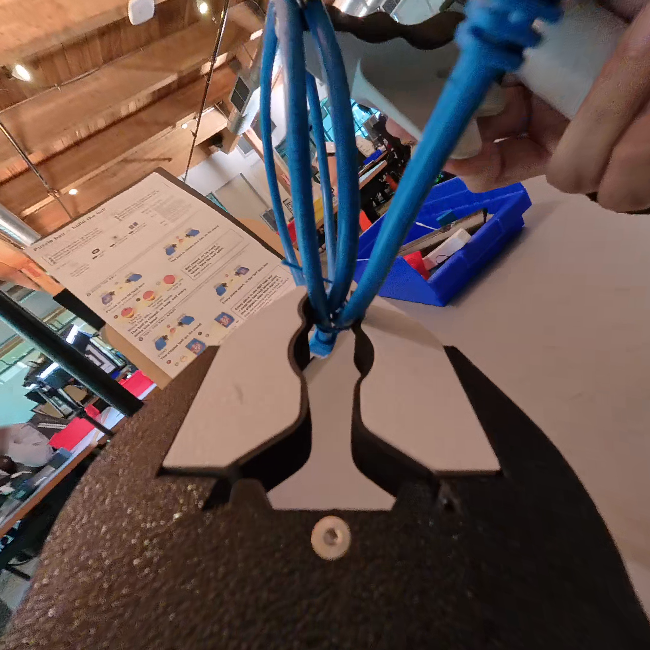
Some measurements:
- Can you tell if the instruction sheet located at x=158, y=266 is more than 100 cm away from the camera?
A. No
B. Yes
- A
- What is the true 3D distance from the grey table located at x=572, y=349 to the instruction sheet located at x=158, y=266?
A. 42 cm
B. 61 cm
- B
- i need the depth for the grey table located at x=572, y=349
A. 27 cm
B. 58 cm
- A
